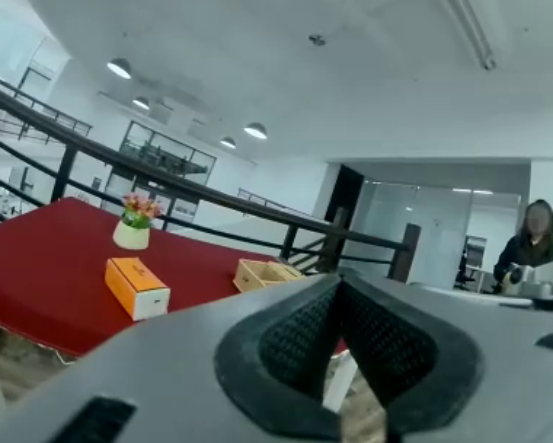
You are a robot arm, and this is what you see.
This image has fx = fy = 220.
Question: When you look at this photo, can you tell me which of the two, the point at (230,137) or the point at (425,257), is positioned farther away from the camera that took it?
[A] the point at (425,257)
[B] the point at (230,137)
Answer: B

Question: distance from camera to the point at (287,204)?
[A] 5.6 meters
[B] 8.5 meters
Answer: A

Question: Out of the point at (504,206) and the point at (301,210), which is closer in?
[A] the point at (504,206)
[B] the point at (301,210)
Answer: A

